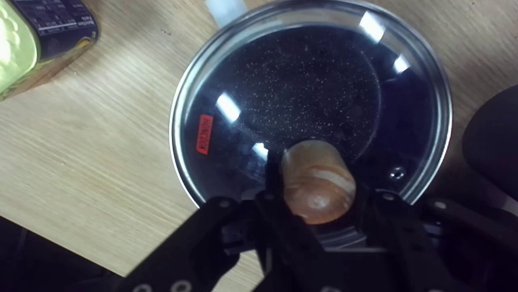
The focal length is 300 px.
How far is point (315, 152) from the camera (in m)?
0.155
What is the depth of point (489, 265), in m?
0.099
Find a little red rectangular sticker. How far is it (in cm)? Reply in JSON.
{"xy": [205, 119], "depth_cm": 17.9}
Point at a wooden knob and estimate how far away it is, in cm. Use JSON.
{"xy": [317, 177], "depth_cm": 14.2}
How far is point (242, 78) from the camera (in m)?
0.173
